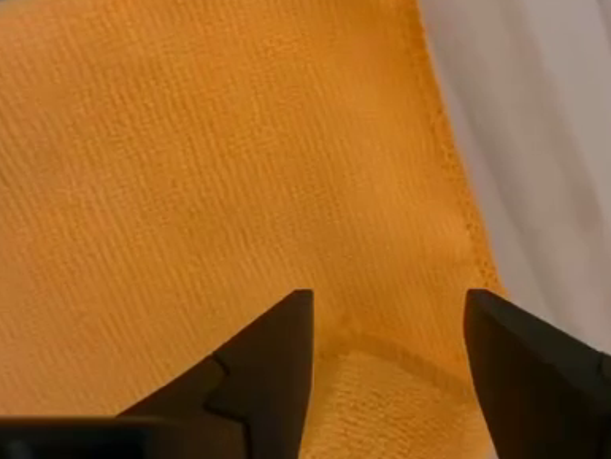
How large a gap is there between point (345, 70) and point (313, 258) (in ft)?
0.16

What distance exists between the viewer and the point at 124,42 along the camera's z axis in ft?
0.39

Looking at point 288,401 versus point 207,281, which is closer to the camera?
point 288,401

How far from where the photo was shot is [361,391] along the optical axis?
0.14 metres

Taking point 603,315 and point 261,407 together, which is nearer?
point 261,407

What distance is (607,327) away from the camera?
158mm

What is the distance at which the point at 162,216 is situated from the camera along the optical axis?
12.5 centimetres

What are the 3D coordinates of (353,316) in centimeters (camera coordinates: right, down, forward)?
(1.3, 2.3, 13.6)

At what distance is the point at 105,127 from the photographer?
0.395ft

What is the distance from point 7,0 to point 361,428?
0.13 metres

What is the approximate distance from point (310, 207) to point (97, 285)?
2.11 inches

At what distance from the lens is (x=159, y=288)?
5.05 inches

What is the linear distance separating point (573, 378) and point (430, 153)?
3.16 inches

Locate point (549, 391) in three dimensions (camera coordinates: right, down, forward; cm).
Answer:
(3.6, 2.4, 7.3)

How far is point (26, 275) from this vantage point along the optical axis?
0.12 meters

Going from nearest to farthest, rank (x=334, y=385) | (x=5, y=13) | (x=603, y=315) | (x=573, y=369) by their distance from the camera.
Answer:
(x=573, y=369) → (x=5, y=13) → (x=334, y=385) → (x=603, y=315)

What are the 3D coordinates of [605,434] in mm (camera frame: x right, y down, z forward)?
(37, 25, 60)

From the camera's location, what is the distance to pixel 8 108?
4.55 inches

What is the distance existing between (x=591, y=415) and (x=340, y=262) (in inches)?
3.05

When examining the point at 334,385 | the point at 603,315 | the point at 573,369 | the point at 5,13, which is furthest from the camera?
the point at 603,315

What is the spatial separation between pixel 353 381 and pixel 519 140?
82mm

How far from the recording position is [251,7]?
0.12m

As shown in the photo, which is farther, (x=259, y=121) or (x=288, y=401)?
(x=259, y=121)
